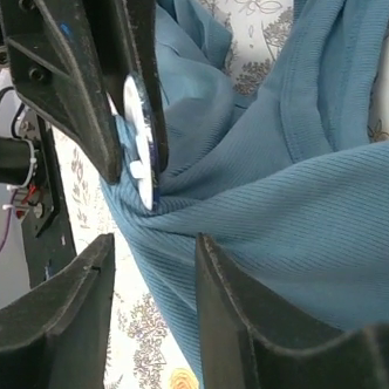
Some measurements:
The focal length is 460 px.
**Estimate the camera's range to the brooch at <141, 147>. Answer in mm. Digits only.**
147

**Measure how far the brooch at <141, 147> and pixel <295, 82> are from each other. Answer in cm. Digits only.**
14.7

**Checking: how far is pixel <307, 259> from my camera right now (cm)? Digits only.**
16.7

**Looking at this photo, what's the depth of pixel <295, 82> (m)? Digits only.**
0.265

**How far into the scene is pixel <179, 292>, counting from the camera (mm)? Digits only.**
168

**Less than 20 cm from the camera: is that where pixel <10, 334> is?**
Yes

